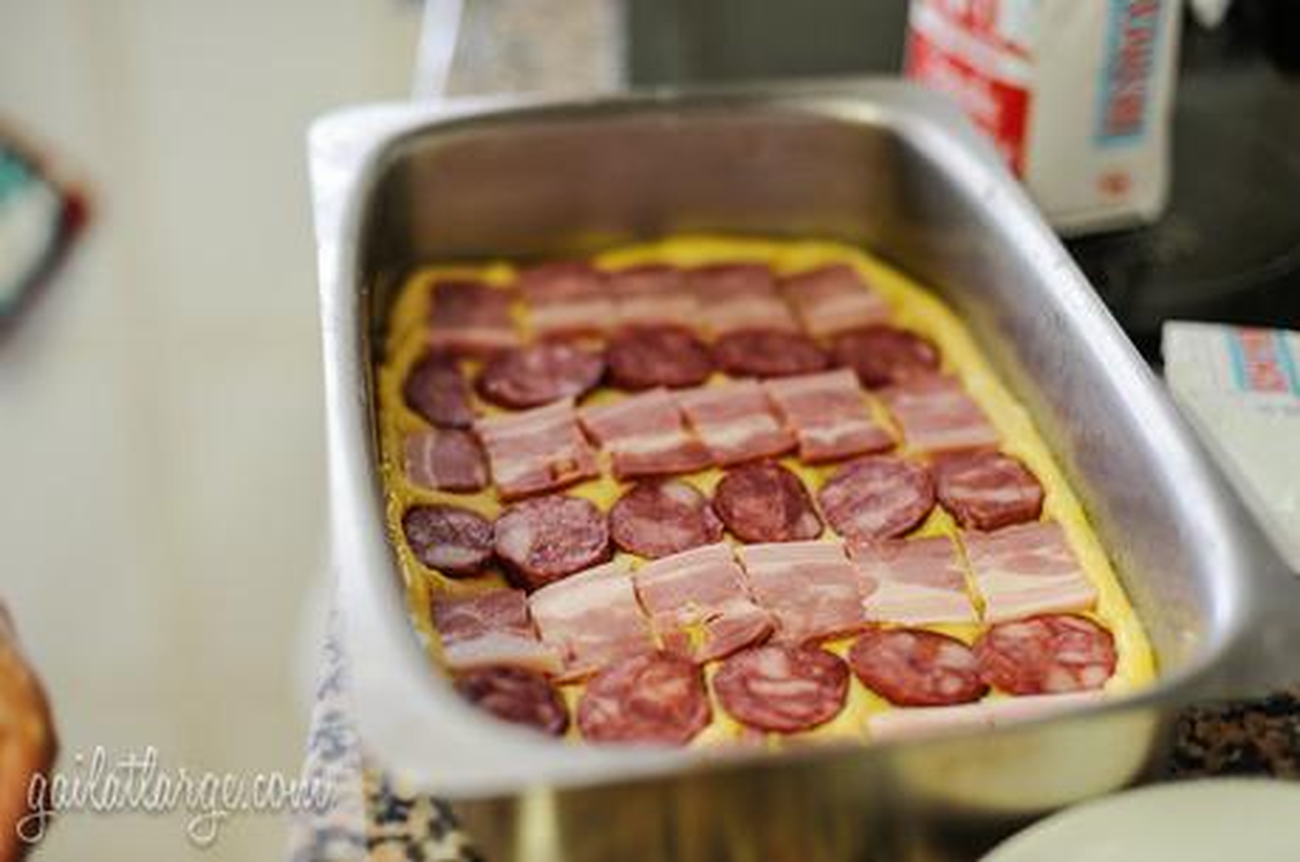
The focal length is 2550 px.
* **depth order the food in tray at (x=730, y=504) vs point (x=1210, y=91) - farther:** point (x=1210, y=91)
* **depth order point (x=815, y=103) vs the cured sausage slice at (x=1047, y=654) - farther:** point (x=815, y=103)
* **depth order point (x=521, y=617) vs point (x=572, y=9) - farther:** point (x=572, y=9)
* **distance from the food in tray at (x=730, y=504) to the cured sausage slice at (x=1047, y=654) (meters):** 0.132
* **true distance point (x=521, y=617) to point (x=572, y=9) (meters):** 0.458
